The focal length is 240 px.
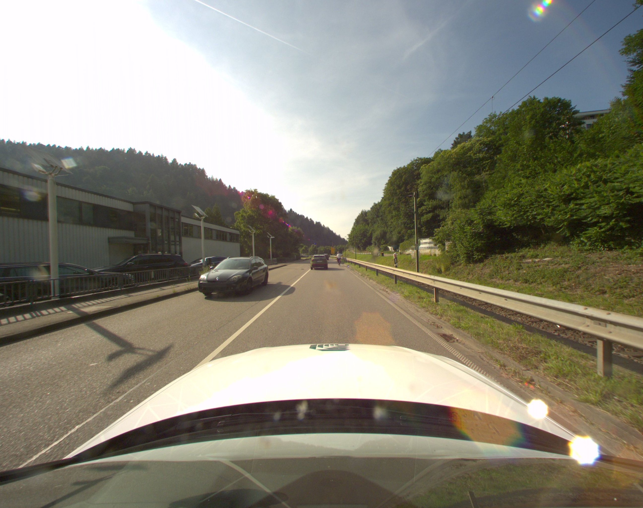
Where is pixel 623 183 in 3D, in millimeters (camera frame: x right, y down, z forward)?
(12935, -2976, 10467)

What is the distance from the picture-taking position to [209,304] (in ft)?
24.3

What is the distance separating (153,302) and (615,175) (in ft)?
63.2

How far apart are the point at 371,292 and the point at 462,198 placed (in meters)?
56.3

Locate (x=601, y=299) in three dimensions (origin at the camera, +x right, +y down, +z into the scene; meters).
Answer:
(10.65, 1.78, 9.31)

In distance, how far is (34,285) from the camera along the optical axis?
25.9 feet

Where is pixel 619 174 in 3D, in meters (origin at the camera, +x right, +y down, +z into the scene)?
(12.82, -3.38, 10.52)

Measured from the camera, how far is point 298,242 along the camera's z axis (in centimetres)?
6984

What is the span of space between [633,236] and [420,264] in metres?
18.7

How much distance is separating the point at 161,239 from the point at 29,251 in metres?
11.5

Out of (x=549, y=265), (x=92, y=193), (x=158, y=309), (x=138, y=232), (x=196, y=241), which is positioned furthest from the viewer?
(x=196, y=241)

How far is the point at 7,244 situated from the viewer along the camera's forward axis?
12.3 m

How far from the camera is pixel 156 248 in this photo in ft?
76.6

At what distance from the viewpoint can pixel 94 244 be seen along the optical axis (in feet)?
55.4

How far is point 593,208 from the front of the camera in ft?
37.7

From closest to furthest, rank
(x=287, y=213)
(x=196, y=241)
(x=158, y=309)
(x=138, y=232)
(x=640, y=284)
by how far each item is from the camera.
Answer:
(x=158, y=309) < (x=640, y=284) < (x=138, y=232) < (x=196, y=241) < (x=287, y=213)

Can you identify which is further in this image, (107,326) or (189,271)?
(189,271)

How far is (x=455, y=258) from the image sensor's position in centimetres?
2179

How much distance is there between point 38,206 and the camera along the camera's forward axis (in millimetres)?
13616

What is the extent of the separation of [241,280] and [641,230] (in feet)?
57.7

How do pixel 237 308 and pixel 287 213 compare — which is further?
pixel 287 213

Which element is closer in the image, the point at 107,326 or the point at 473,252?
the point at 107,326

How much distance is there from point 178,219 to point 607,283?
101ft
